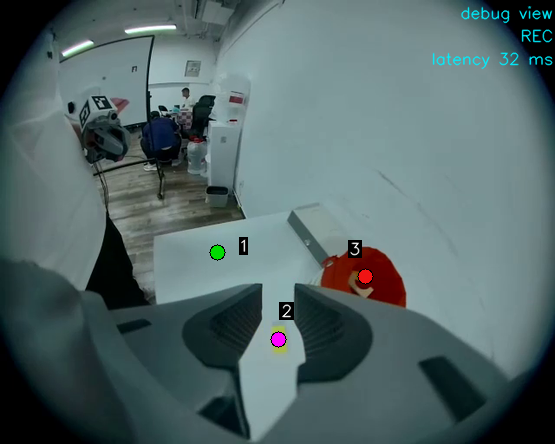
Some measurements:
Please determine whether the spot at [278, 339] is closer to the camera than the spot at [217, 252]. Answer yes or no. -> yes
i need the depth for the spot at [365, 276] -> 28.6 cm
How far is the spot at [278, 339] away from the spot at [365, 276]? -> 25.9 cm
